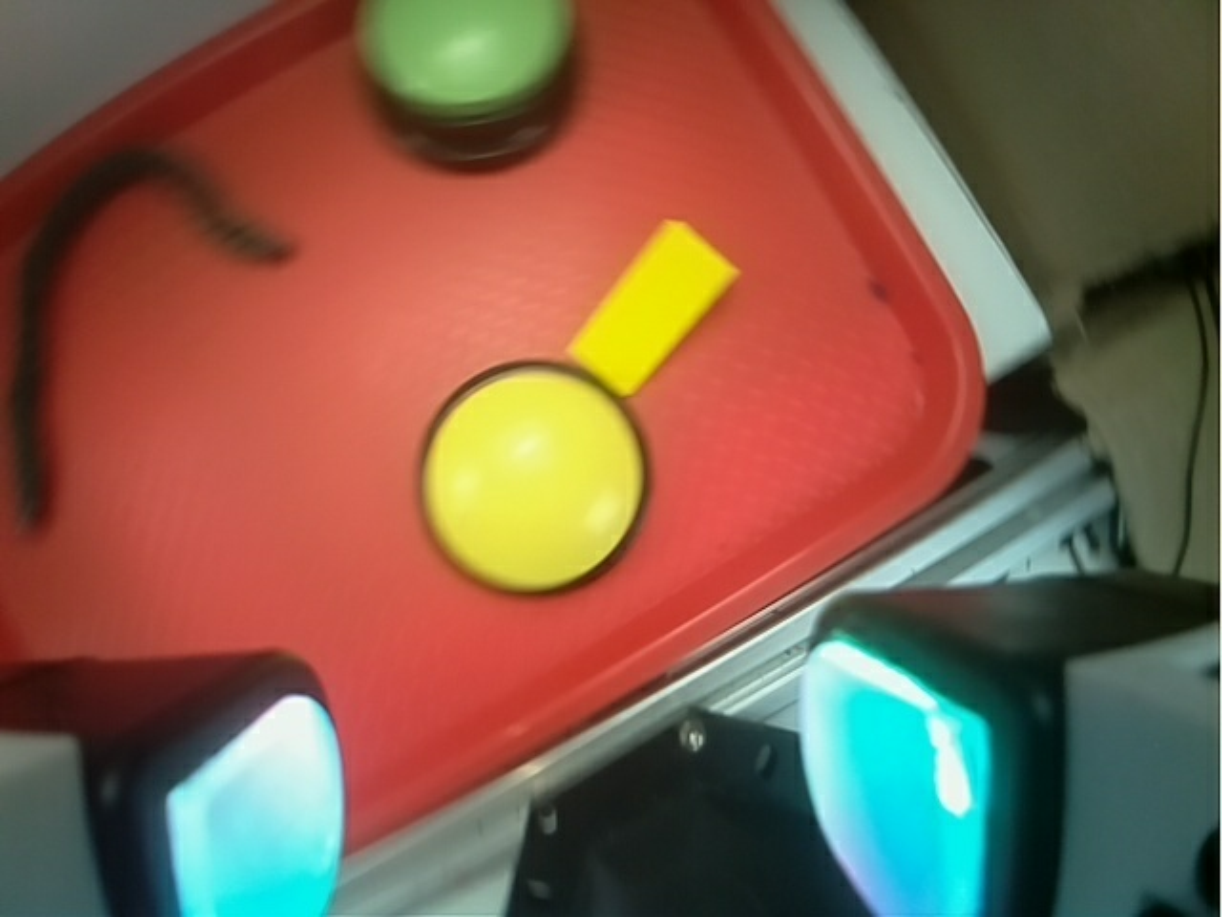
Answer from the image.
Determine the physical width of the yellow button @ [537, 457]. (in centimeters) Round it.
Around 8 centimeters across.
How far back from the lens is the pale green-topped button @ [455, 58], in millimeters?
223 millimeters, roughly.
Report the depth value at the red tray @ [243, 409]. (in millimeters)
Its depth is about 251 millimeters.
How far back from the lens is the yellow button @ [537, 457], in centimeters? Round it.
Maybe 23 centimeters.
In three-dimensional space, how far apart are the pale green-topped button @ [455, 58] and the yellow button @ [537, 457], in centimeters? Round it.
About 15 centimeters, straight-line.
